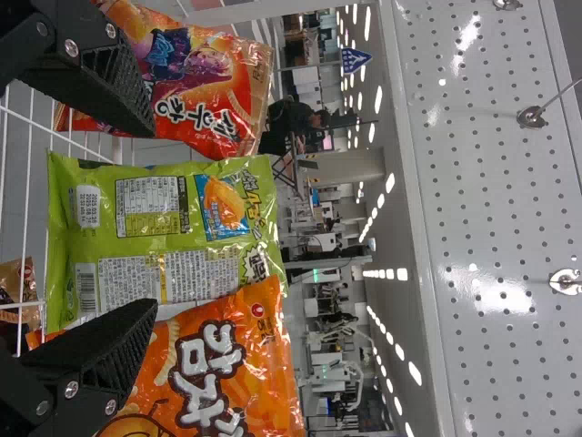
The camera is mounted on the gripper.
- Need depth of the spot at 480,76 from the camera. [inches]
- 15.8 inches.
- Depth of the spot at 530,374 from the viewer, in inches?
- 13.6 inches.
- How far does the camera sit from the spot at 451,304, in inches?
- 14.6 inches.
